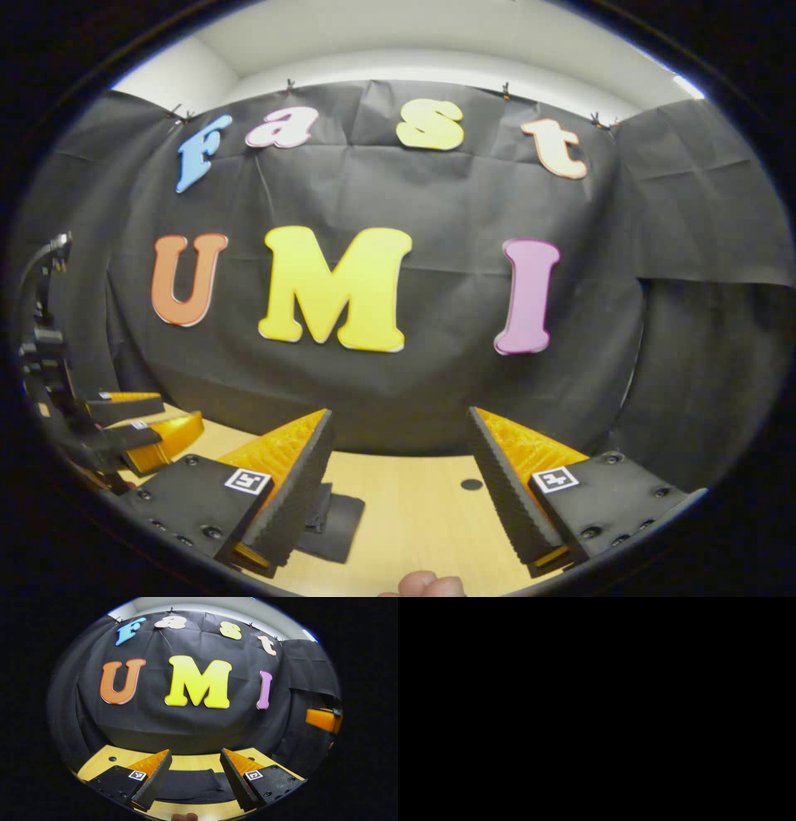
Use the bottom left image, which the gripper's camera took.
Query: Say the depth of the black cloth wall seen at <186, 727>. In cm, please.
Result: about 50.4 centimeters
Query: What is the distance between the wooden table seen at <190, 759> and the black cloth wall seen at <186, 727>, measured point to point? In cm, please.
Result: about 24.0 centimeters
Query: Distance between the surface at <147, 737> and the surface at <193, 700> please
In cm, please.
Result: about 33.0 centimeters
